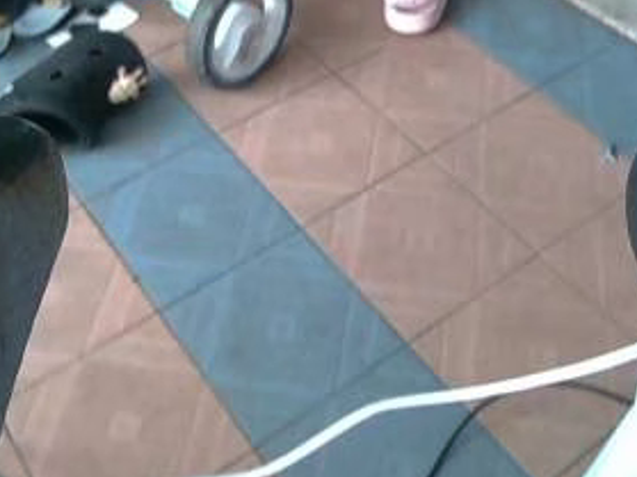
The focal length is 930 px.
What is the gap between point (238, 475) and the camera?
929mm

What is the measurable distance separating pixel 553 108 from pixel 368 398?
47.1 cm

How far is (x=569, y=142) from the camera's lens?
46.16 inches

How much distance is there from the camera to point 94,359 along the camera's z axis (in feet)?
3.36

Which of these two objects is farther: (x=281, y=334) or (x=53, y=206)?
(x=281, y=334)

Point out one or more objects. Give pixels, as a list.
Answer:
- white cable (318, 437)

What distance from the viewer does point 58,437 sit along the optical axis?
3.203ft

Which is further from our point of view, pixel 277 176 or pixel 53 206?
pixel 277 176

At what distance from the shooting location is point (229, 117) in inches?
47.98

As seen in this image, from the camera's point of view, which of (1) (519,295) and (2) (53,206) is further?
(1) (519,295)

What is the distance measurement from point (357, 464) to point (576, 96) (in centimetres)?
56.9

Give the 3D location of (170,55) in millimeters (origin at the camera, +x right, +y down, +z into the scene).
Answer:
(-207, -255, 1287)

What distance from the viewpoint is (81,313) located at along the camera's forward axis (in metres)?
1.06

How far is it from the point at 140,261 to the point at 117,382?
152mm

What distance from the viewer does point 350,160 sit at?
3.825 ft

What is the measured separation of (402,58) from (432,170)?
201 mm

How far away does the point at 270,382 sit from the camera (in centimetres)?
100.0

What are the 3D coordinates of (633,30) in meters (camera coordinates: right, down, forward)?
(0.437, -0.287, 1.278)
